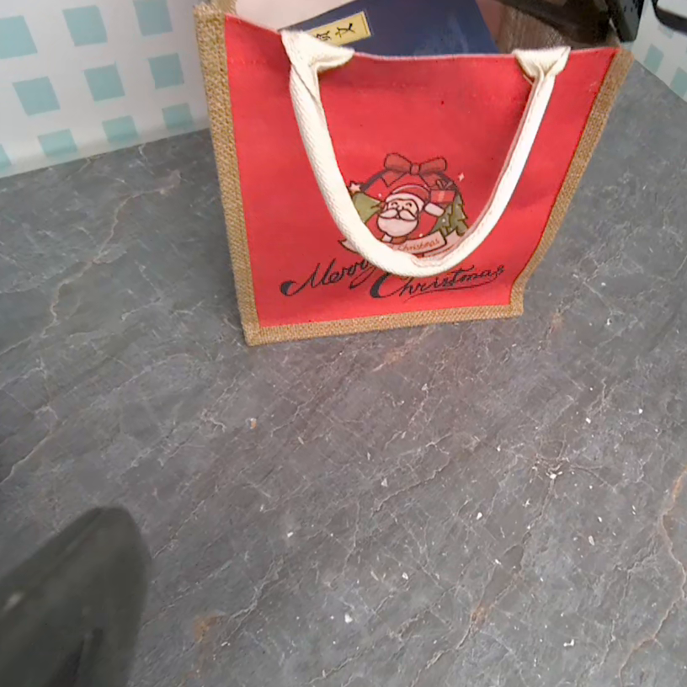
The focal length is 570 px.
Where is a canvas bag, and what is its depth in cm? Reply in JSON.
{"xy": [343, 132], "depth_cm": 32.0}
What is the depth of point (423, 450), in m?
0.446
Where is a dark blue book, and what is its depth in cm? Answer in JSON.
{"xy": [423, 16], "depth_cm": 35.0}
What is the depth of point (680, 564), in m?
0.428
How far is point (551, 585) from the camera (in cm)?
40.7
